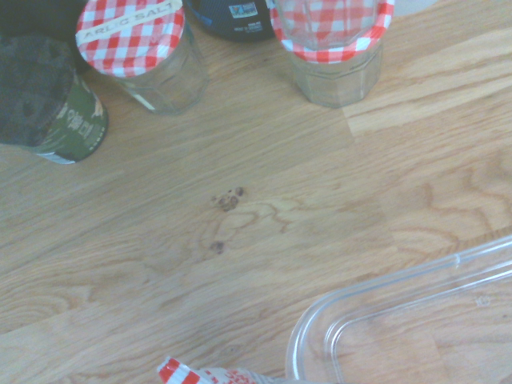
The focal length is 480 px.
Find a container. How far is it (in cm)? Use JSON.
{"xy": [139, 43], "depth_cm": 36.5}
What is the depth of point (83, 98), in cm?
41.1
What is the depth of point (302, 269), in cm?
38.9
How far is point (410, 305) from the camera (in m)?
0.365
